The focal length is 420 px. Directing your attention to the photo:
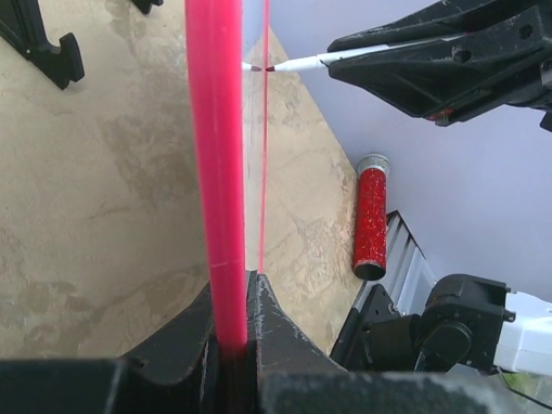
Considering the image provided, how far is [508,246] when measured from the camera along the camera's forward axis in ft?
2.182

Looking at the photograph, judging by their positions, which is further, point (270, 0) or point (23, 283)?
point (270, 0)

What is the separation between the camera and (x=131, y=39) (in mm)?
382

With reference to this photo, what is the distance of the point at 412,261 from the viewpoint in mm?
681

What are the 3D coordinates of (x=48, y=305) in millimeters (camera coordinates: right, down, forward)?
(-132, 57, 239)

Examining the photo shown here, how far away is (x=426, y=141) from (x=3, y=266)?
57.5 centimetres

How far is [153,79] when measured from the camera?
385mm

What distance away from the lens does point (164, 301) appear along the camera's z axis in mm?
302

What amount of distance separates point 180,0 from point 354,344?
1.391 ft

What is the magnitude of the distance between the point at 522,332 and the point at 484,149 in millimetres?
328

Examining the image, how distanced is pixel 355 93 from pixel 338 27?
0.098 m

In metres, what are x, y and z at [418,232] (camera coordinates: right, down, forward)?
(0.238, 0.043, 0.713)

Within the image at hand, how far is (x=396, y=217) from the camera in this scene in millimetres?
706

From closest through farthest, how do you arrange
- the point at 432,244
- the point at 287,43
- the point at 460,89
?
the point at 460,89 → the point at 287,43 → the point at 432,244

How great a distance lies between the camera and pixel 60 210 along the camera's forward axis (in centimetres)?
26.7

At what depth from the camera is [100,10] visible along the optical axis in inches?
14.39

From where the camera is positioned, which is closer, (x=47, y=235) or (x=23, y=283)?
(x=23, y=283)

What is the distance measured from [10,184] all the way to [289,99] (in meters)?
0.402

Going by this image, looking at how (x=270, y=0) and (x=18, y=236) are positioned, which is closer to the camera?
(x=18, y=236)

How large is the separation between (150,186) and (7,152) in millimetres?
104

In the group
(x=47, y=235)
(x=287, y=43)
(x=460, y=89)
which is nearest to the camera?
(x=47, y=235)

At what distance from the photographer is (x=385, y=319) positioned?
52.6 centimetres

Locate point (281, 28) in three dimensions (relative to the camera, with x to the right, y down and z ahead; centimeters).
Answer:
(0.8, -27.4, 65.0)
